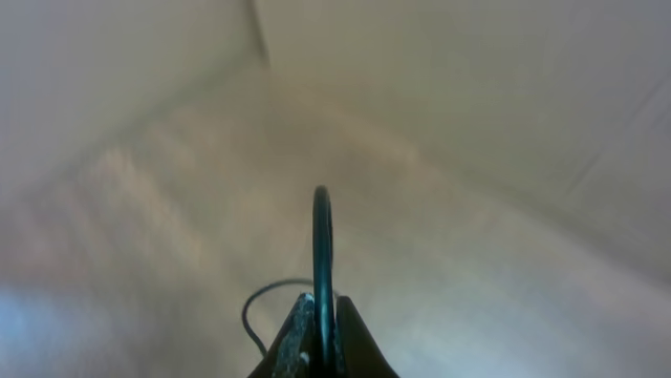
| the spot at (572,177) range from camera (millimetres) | 430 |
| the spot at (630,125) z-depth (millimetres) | 348 |
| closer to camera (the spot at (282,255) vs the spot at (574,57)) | spot at (574,57) |
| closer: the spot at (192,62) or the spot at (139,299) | spot at (139,299) |
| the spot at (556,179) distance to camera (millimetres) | 448 |
